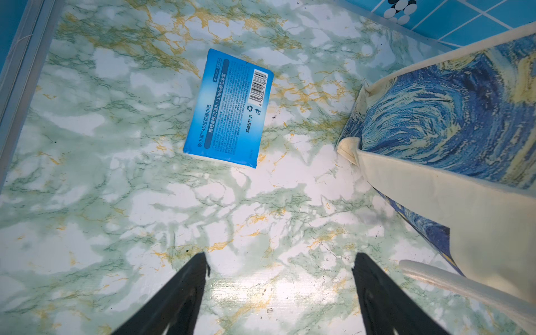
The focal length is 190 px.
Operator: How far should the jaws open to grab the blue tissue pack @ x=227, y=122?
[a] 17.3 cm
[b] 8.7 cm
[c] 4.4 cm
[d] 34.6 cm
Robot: b
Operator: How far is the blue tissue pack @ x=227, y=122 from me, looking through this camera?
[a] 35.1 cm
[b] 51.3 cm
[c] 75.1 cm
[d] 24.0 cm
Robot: d
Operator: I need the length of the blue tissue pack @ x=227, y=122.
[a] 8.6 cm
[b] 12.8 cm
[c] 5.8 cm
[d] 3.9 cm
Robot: b
